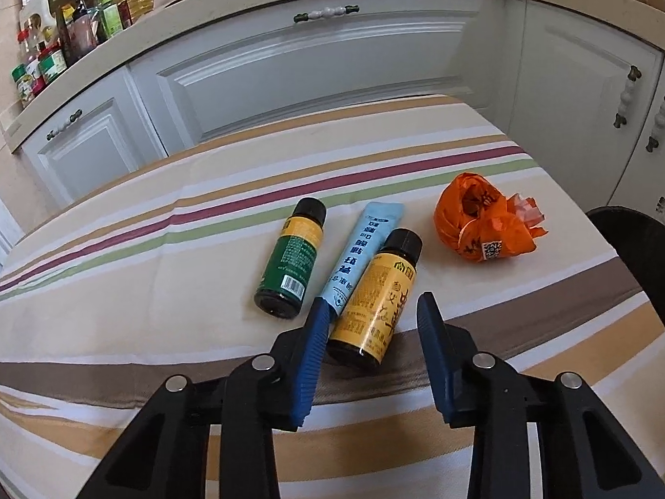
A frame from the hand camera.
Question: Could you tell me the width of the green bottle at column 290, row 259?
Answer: about 2.2cm

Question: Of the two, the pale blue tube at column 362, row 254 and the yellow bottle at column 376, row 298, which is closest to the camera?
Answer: the yellow bottle

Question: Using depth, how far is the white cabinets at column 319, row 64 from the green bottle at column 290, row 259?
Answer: about 50.7cm

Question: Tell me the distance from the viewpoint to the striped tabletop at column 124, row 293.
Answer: about 15.5cm

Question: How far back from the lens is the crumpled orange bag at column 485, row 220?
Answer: about 13.7cm

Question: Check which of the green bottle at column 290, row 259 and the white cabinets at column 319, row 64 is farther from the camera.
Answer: the white cabinets

